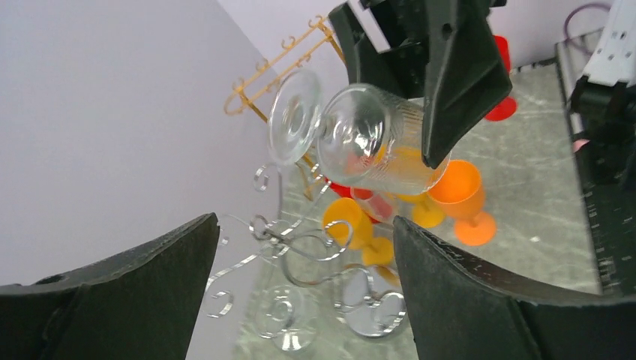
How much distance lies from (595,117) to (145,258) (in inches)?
25.49

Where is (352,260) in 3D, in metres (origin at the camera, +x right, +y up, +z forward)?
(0.078, -0.176, 0.727)

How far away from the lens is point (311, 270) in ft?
2.536

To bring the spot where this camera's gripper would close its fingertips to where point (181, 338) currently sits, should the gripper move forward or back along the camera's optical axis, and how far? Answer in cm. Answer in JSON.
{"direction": "back", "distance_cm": 4.0}

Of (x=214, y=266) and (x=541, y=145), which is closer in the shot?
(x=541, y=145)

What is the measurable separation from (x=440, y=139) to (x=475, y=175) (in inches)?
14.08

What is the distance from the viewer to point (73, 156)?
1.870ft

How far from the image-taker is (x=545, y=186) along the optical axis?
1.931 feet

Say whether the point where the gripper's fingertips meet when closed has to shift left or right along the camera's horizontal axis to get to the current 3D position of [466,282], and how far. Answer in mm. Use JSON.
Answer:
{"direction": "right", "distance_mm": 41}

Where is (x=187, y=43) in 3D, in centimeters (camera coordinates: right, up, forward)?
(-31.6, 33.7, 78.0)

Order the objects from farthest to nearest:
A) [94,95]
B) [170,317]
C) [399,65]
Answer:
[94,95] → [399,65] → [170,317]

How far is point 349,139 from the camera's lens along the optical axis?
0.638 ft

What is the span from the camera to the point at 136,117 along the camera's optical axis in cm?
66.4

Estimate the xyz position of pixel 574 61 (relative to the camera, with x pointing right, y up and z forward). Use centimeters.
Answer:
(55.7, 26.0, 69.3)

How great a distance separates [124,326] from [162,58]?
2.557 feet

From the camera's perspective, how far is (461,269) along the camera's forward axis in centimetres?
8.3

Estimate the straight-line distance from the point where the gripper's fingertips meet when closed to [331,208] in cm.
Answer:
48.1

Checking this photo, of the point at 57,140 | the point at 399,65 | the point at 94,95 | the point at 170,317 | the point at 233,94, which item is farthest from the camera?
the point at 233,94

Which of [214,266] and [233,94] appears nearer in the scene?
[214,266]

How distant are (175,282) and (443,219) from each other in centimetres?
63.6

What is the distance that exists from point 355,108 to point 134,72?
2.134 ft

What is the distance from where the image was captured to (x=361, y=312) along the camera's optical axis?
0.640 m

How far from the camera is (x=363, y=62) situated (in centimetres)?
25.6

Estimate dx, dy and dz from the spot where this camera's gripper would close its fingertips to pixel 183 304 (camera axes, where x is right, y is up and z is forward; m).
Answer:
(-0.040, -0.025, -0.039)

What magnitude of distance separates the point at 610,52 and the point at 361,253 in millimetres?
538

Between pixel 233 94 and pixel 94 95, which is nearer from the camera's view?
pixel 94 95

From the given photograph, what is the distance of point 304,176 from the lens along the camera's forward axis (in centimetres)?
93.1
